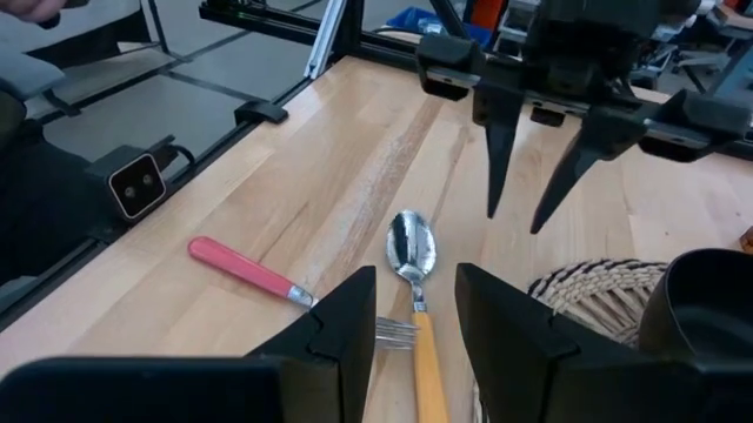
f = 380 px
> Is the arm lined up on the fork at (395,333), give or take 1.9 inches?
Nope.
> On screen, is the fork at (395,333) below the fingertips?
Yep.
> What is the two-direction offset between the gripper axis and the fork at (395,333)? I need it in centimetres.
0.2 centimetres right / 11.6 centimetres down.
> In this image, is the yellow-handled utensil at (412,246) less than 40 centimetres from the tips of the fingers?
Yep.
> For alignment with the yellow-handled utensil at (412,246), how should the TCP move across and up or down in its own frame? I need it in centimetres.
1.8 centimetres right / 8.0 centimetres down.
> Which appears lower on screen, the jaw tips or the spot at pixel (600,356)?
The spot at pixel (600,356).
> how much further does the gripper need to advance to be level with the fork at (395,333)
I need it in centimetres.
12.6 centimetres.
